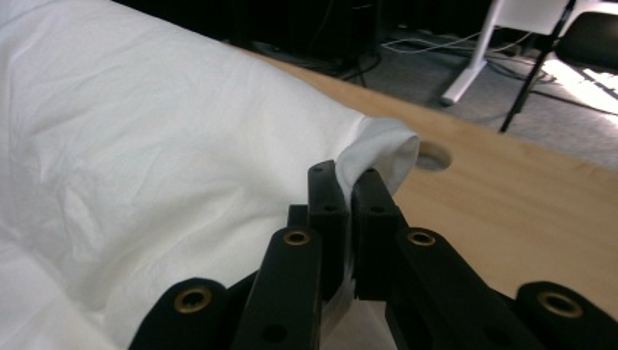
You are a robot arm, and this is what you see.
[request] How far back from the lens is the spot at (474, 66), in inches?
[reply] About 64.2 inches from the camera.
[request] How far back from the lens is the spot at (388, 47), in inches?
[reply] About 77.6 inches from the camera.
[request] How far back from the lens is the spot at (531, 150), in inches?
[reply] About 13.8 inches from the camera.
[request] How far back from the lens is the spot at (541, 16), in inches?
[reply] About 54.4 inches from the camera.
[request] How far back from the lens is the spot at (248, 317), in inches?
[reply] About 2.0 inches from the camera.
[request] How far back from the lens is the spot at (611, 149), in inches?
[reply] About 49.1 inches from the camera.
